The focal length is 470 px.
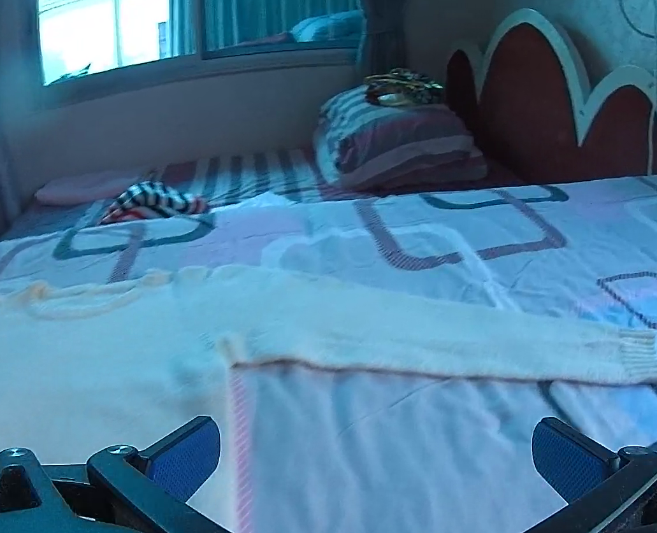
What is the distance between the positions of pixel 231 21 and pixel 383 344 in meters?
2.231

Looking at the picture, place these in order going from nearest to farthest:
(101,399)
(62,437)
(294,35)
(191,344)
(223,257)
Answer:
(62,437) < (101,399) < (191,344) < (223,257) < (294,35)

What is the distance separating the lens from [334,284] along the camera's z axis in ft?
1.613

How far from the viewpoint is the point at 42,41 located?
1843 millimetres

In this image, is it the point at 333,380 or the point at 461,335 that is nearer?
the point at 333,380

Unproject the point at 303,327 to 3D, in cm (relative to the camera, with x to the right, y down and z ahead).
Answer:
(-2.3, 5.5, 42.9)

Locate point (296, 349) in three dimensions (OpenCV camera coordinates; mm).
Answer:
(-28, 70, 398)

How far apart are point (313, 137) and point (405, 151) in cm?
63.2

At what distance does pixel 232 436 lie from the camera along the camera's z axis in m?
0.312

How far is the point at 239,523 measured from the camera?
0.250 m

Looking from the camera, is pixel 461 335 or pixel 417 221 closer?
pixel 461 335

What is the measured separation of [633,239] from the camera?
568 millimetres

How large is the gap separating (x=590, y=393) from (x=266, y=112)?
1997 mm

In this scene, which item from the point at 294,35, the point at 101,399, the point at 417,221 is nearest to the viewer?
the point at 101,399

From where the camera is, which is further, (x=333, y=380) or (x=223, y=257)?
(x=223, y=257)

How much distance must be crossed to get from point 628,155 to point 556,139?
0.335 m

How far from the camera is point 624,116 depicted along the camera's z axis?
3.294 feet

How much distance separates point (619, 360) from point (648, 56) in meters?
1.048

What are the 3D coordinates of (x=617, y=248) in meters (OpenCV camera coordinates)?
(0.378, -0.031, 0.547)

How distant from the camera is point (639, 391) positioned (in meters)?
0.318

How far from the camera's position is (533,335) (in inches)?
15.69

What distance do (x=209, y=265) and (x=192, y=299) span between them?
0.286 ft

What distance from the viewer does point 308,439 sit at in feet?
1.021
